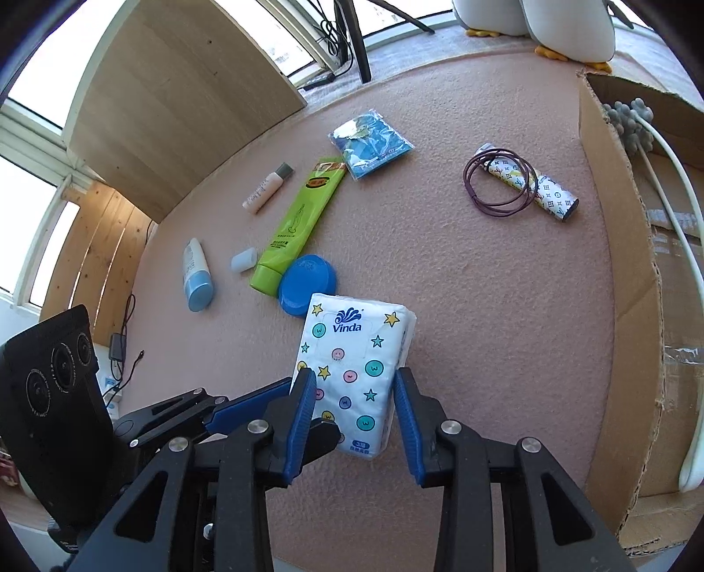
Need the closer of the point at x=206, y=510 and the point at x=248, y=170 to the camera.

point at x=206, y=510

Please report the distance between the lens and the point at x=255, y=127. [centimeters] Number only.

37.9

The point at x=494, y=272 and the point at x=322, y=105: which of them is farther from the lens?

point at x=322, y=105

